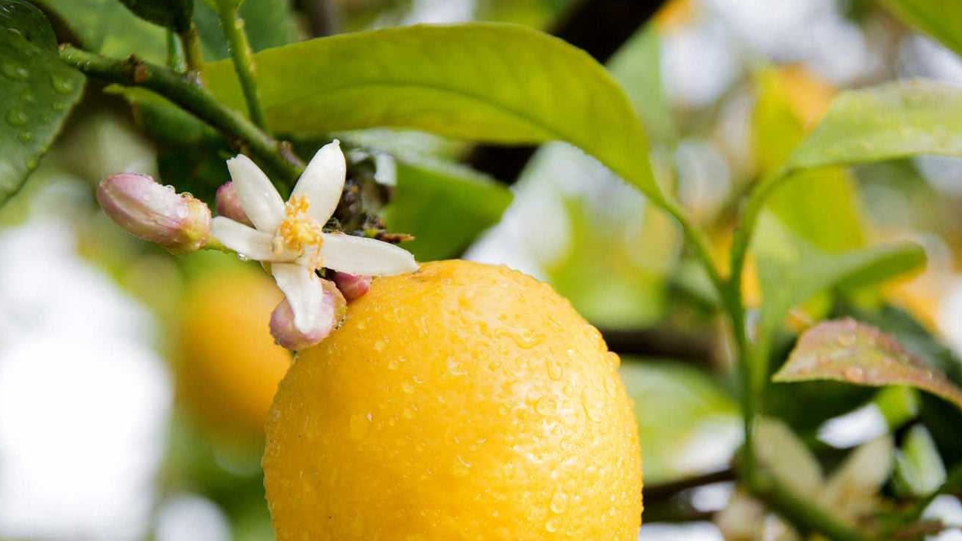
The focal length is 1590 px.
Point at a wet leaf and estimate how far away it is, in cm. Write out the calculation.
Location: (450, 92)
Edge pixels: (210, 66), (634, 111)
Size in the image = sqrt((634 - 210)**2 + (111 - 66)**2) = 426 px
Real size ~ 8.3 cm
Distance = focal length * real size / size in the image = 1590 * 8.3 / 426 = 31.0 cm
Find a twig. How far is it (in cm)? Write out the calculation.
Location: (190, 104)
Edge pixels: (64, 44), (304, 167)
Size in the image = sqrt((304 - 64)**2 + (167 - 44)**2) = 270 px
Real size ~ 4.7 cm
Distance = focal length * real size / size in the image = 1590 * 4.7 / 270 = 27.7 cm
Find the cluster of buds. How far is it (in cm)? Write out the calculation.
Location: (266, 236)
Edge pixels: (101, 182), (412, 270)
Size in the image = sqrt((412 - 101)**2 + (270 - 182)**2) = 323 px
Real size ~ 5.3 cm
Distance = focal length * real size / size in the image = 1590 * 5.3 / 323 = 26.1 cm
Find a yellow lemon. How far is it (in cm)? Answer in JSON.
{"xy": [457, 479], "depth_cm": 25.6}
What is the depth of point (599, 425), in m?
0.272
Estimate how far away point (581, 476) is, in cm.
26.6
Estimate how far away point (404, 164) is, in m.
0.328
